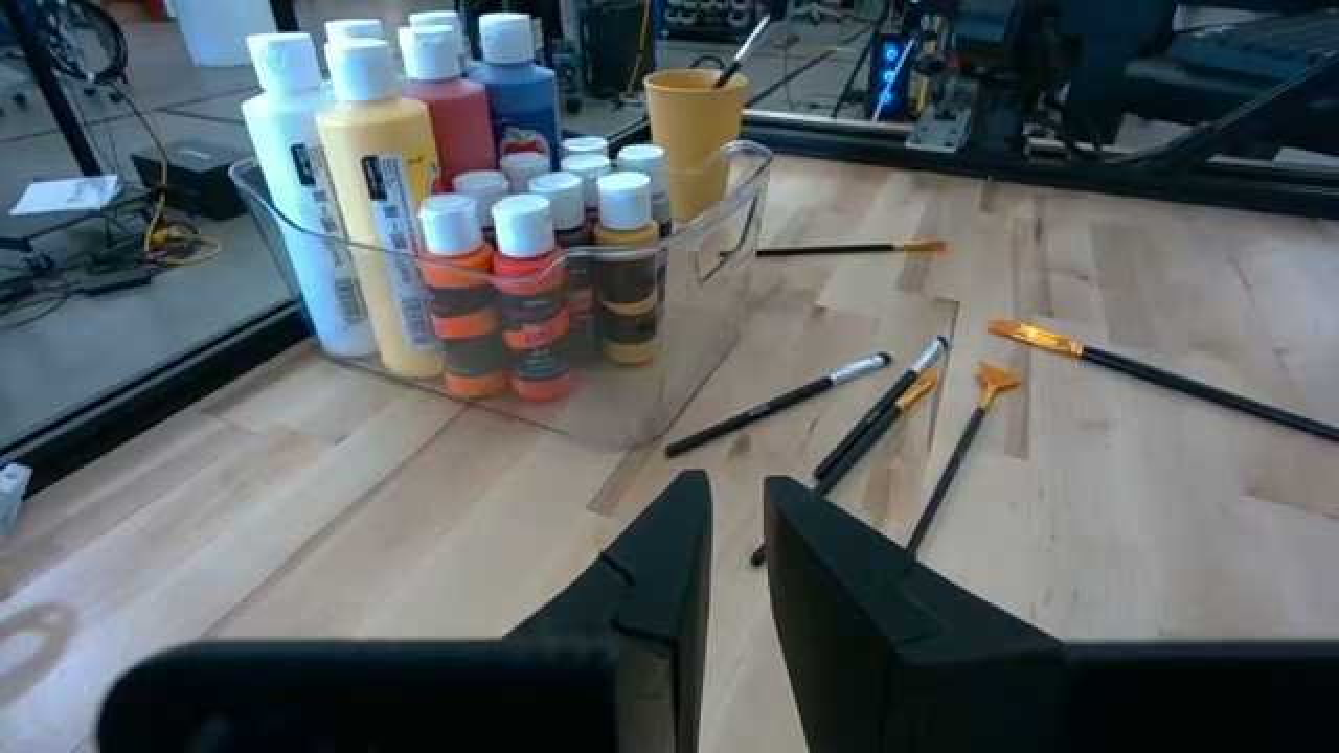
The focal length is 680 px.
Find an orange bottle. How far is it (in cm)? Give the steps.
Pixel: (475, 356)
Edge pixels: (446, 196), (478, 396)
Apparent span = √((478 − 446)² + (396 − 196)²) = 203 px
True span ≈ 10.2 cm
Distance = focal length × true span ÷ apparent span = 680 × 10.2 ÷ 203 = 34.2 cm
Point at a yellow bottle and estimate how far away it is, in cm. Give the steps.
Pixel: (624, 231)
Edge pixels: (626, 172), (626, 364)
Apparent span = 364 − 172 = 192 px
True span ≈ 9.8 cm
Distance = focal length × true span ÷ apparent span = 680 × 9.8 ÷ 192 = 34.7 cm
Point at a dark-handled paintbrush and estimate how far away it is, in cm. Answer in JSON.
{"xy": [1026, 333], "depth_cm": 41.6}
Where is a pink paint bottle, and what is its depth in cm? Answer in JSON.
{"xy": [452, 97], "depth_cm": 33.7}
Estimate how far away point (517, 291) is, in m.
0.32
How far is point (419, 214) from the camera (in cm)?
31.6
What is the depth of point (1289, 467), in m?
0.32
